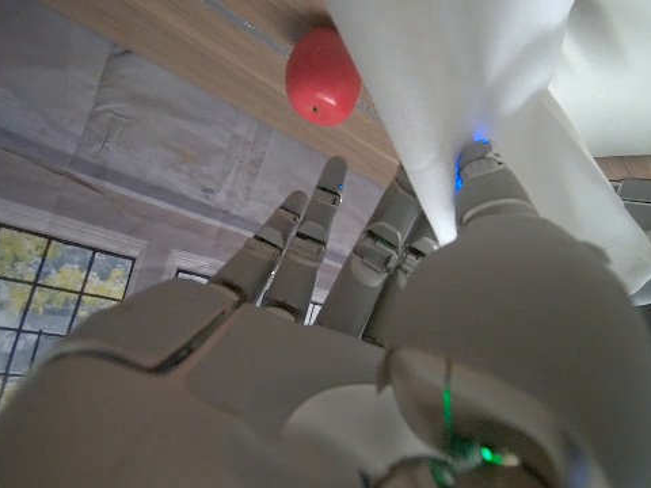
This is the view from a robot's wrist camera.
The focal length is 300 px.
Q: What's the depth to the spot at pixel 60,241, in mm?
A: 475 millimeters.
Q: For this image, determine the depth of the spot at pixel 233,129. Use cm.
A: 57.7 centimeters.
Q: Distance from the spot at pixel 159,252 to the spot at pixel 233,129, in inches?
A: 9.5 inches.
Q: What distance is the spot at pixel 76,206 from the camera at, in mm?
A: 479 millimeters.
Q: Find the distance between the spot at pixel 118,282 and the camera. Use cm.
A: 51.1 centimeters.
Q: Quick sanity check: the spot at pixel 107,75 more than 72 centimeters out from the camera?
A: Nope.
